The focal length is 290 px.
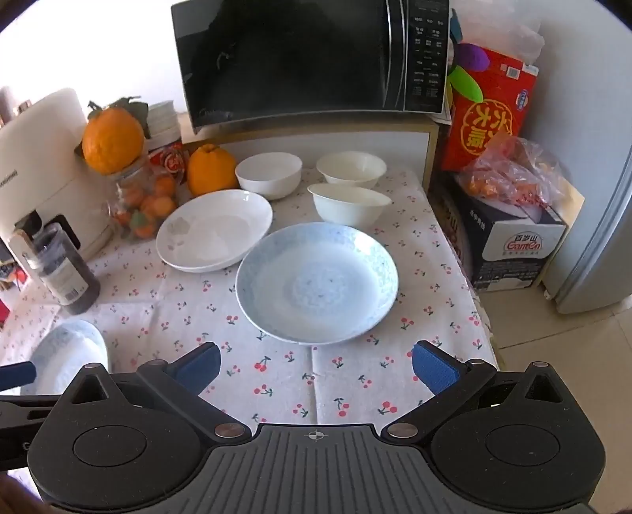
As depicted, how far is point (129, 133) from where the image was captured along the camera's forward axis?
0.309m

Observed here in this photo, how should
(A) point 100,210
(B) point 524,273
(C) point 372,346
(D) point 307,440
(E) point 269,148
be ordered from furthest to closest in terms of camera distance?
1. (B) point 524,273
2. (E) point 269,148
3. (A) point 100,210
4. (C) point 372,346
5. (D) point 307,440

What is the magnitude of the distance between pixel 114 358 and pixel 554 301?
40.02 inches

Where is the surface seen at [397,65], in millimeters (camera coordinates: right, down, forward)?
(130, -335, 380)

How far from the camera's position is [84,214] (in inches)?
13.92

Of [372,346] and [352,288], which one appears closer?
[372,346]

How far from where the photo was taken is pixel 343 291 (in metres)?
0.327

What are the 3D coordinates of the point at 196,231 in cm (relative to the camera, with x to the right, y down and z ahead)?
(-18.4, -6.3, 41.9)

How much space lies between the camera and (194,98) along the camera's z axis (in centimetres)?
39.7

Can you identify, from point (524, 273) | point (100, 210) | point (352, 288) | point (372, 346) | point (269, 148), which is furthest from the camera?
point (524, 273)

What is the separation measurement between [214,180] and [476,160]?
0.590 meters

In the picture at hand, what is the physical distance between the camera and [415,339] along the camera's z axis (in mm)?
286

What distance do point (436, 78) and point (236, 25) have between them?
0.337 metres

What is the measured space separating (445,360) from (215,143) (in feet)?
1.824

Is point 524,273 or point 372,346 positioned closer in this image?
point 372,346

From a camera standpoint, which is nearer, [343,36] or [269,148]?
[343,36]

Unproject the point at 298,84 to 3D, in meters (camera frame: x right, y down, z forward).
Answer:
(-0.031, -0.304, 0.406)

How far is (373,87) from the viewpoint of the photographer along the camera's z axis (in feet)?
1.355

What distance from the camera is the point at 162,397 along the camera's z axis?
0.066 metres

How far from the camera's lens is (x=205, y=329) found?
0.304 metres

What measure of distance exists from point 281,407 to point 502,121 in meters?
0.778

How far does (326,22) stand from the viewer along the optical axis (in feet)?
1.088

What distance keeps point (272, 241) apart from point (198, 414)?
0.308 meters
